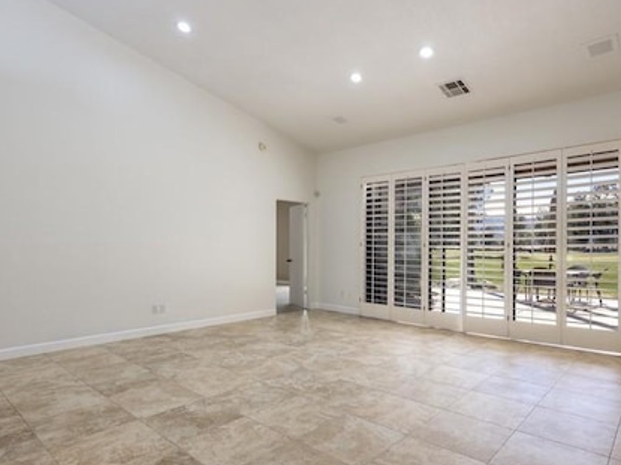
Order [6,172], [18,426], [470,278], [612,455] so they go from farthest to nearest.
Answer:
1. [470,278]
2. [6,172]
3. [18,426]
4. [612,455]

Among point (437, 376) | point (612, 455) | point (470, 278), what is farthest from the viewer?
point (470, 278)

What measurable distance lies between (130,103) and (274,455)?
5.06 meters

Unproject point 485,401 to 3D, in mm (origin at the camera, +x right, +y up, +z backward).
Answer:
(1464, -1407, -2932)

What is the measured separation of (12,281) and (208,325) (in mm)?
2565

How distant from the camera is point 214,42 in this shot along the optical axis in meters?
5.04

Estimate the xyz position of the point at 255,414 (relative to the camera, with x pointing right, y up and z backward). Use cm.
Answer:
(-41, -140, -285)

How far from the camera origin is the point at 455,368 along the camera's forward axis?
3.79m

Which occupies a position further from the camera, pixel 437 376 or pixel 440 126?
pixel 440 126

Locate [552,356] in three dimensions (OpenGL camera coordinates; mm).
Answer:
(2887, -1475, -4145)

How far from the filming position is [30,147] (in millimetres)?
4741

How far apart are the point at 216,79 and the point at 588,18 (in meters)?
4.73

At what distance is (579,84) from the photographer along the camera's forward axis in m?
4.39

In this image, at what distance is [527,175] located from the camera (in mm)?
4989

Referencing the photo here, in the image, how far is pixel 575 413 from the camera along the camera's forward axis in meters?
2.67

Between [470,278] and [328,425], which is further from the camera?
[470,278]

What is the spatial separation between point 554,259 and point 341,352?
300 centimetres

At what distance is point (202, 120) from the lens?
6291mm

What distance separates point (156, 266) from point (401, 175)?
13.9 feet

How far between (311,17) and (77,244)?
392 cm

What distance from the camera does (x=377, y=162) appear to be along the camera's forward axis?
23.1 feet

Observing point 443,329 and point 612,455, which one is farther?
point 443,329

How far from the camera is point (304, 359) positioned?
427 cm
